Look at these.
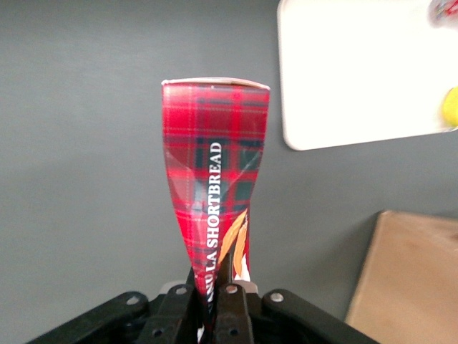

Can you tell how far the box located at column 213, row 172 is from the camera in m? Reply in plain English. Relative to the camera, the box located at column 213, row 172 sits at a depth of 0.108 m.
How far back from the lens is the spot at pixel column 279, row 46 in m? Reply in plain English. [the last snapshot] Measured from the camera, the spot at pixel column 279, row 46 is 0.466 m away.
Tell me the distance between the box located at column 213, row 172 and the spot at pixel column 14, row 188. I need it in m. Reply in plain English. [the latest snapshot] The Euclidean distance from the box located at column 213, row 172 to the spot at pixel column 14, row 188 measures 0.493 m.
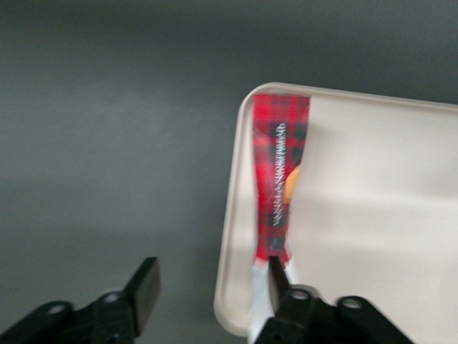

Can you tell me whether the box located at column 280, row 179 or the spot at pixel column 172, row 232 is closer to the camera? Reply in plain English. Looking at the box located at column 280, row 179 and the spot at pixel column 172, row 232, what sits nearer the lens is the box located at column 280, row 179.
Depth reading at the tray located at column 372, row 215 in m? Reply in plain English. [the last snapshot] The distance between the lens and the tray located at column 372, row 215 is 0.294 m.
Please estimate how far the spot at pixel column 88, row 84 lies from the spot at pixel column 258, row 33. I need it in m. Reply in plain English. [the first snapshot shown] A straight line from the spot at pixel column 88, row 84 to the spot at pixel column 258, row 33 would be 0.286 m long.
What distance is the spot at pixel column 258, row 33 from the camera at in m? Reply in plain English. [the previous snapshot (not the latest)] By my estimate, the spot at pixel column 258, row 33 is 0.458 m from the camera.
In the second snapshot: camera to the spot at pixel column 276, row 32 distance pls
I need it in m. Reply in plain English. The spot at pixel column 276, row 32 sits 0.292 m from the camera.
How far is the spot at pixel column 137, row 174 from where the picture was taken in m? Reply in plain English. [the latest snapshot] From the lens, the spot at pixel column 137, row 174 is about 0.296 m away.
